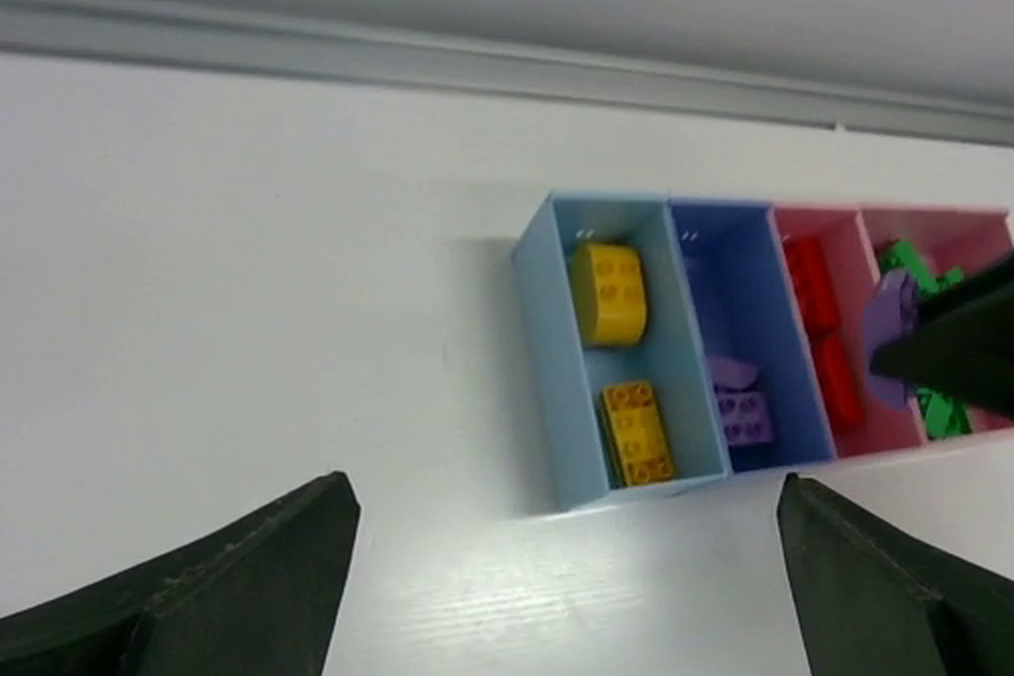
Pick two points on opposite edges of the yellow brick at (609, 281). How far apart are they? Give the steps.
Real size ≈ 6.0 cm
Opposite edges: (609, 245), (609, 345)
Apparent size = 345 - 245 = 100 px
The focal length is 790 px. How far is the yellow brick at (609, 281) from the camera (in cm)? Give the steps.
Distance = focal length * real size / apparent size = 790 * 6.0 / 100 = 47.4 cm
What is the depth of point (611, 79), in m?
0.56
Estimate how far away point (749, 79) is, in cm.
62.5
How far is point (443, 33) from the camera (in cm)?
52.6
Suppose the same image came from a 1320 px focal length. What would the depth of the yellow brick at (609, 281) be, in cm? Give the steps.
Distance = focal length * real size / apparent size = 1320 * 6.0 / 100 = 79.2 cm
